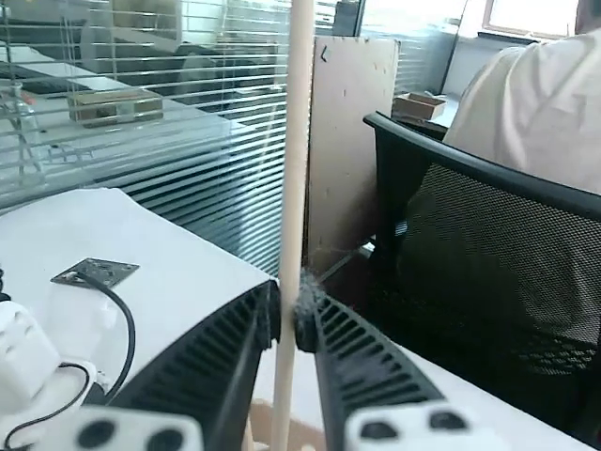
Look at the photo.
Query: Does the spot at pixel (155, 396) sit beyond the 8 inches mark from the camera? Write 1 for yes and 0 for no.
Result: 0
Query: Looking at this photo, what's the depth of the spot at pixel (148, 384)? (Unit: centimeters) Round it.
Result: 9 centimeters
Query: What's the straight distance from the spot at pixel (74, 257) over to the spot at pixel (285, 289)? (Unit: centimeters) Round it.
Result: 52 centimeters
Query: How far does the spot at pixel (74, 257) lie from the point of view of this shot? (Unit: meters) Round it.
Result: 0.57 meters
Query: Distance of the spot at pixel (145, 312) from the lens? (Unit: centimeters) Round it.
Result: 50 centimeters
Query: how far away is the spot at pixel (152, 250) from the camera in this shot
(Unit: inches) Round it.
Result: 24 inches
